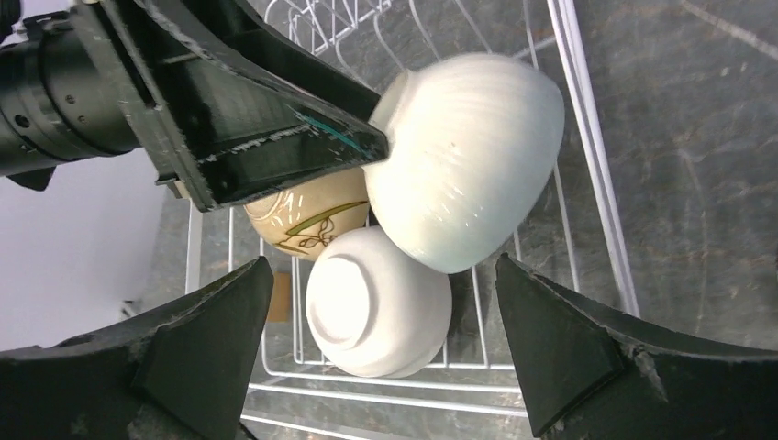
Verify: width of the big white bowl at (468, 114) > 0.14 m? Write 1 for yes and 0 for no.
0

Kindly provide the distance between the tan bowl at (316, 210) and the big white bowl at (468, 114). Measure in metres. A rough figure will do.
Approx. 0.16 m.

